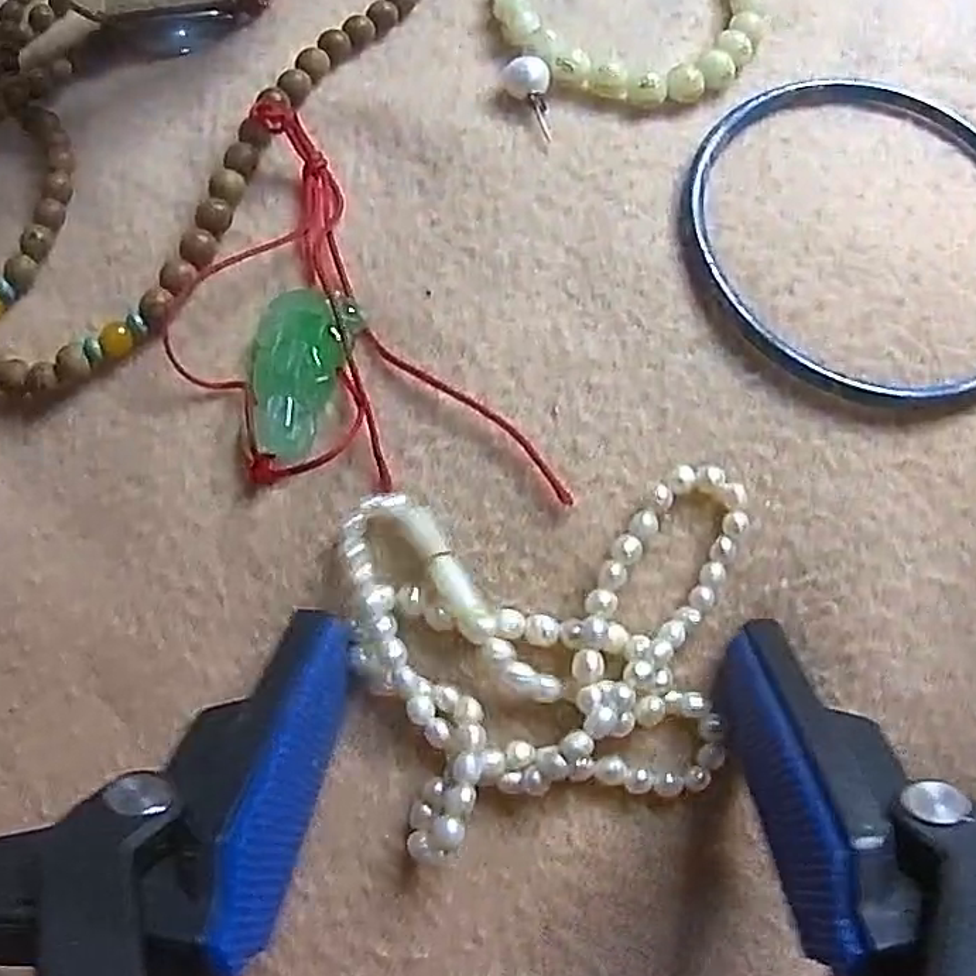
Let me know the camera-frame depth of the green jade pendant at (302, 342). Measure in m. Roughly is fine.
0.14 m.

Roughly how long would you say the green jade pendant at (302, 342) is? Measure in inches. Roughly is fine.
1 in.

